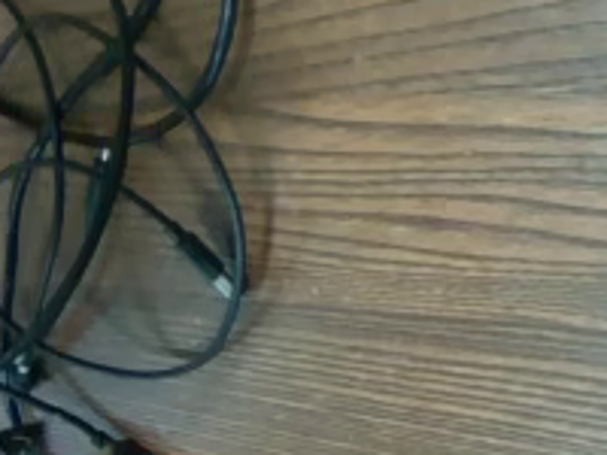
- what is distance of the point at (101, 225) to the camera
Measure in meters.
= 0.405
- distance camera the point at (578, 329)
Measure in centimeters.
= 28.9
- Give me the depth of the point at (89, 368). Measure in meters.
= 0.455
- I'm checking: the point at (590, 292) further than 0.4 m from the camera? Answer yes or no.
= no
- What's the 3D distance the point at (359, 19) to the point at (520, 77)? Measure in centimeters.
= 5.7
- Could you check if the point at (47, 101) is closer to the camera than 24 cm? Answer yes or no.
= no
